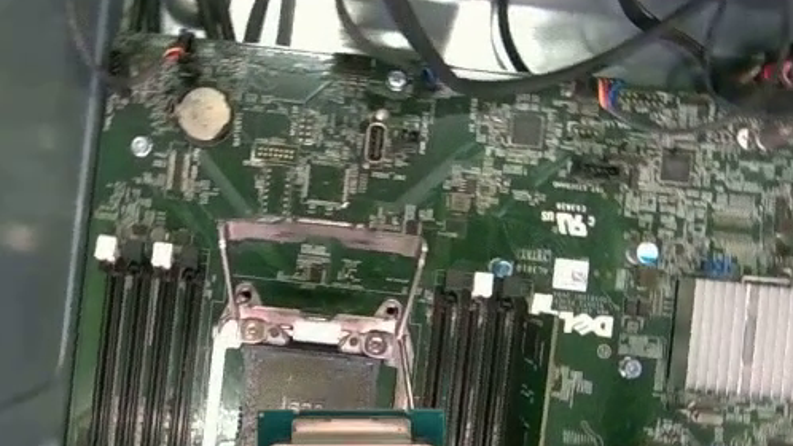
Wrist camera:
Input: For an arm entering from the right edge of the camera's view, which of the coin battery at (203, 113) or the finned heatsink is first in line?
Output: the finned heatsink
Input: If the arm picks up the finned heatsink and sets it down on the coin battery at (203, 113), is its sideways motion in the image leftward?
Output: yes
